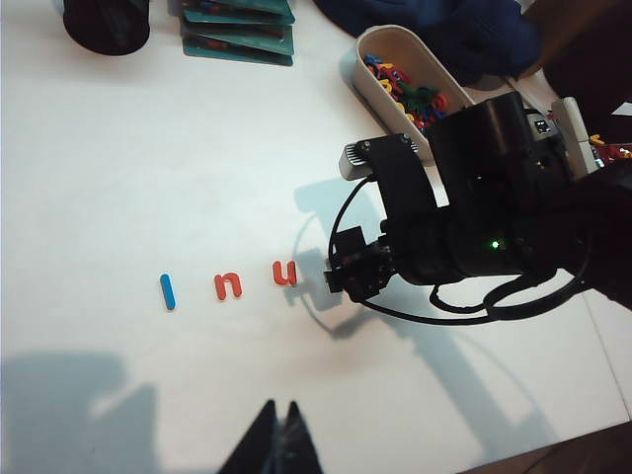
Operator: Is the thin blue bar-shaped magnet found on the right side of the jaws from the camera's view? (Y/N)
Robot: N.
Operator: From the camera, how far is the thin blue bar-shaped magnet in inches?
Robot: 16 in.
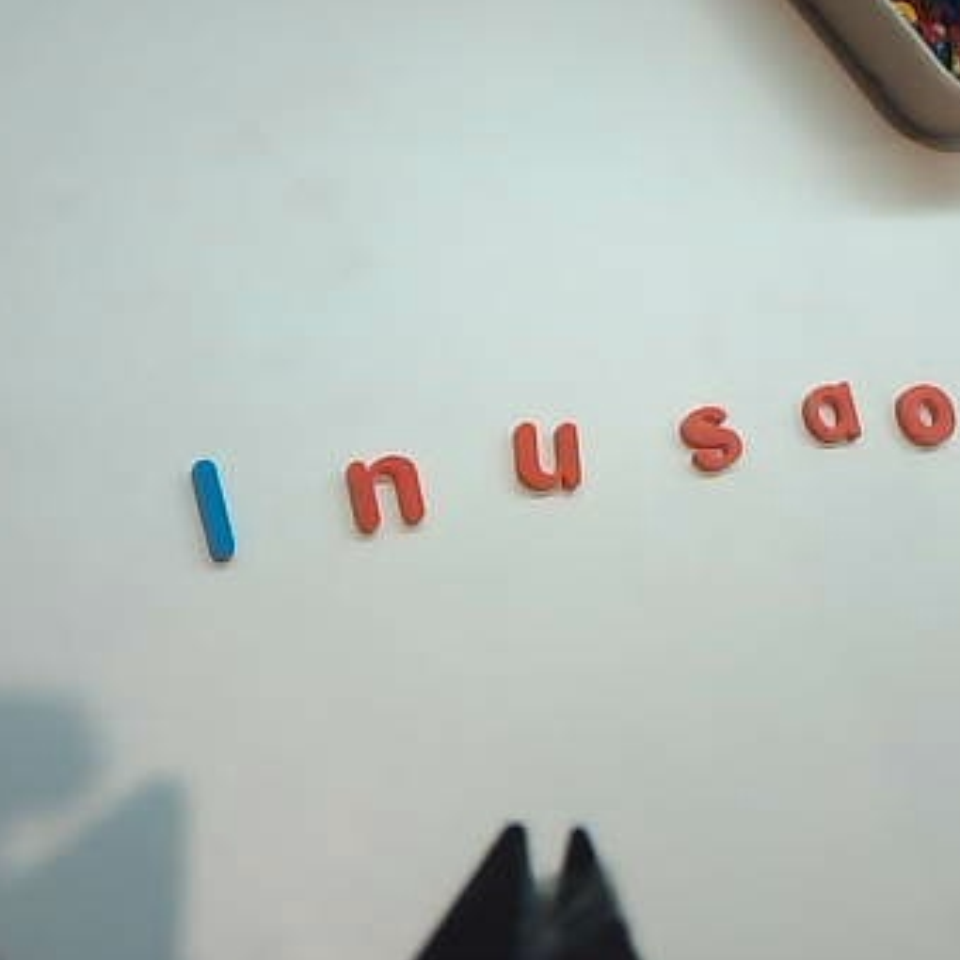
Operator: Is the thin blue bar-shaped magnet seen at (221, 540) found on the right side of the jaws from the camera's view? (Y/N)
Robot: N.
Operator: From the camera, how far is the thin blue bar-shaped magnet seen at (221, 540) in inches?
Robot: 16 in.
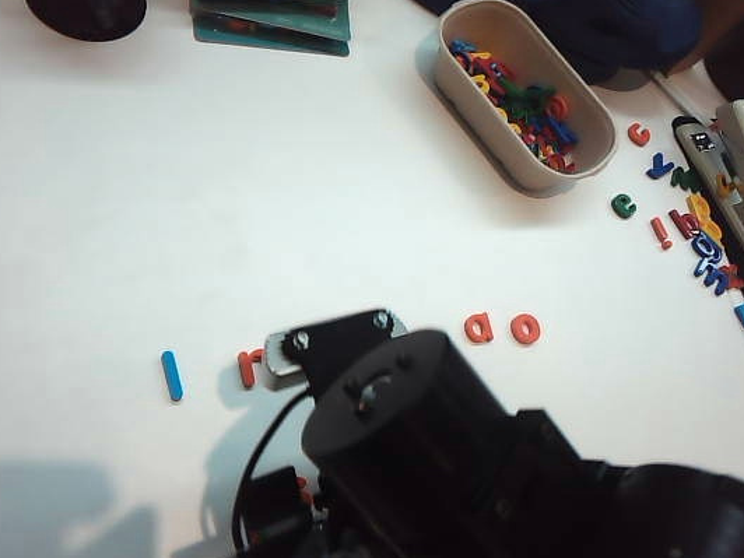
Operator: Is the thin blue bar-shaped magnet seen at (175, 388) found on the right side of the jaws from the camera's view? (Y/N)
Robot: N.
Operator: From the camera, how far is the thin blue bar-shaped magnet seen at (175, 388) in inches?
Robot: 15 in.
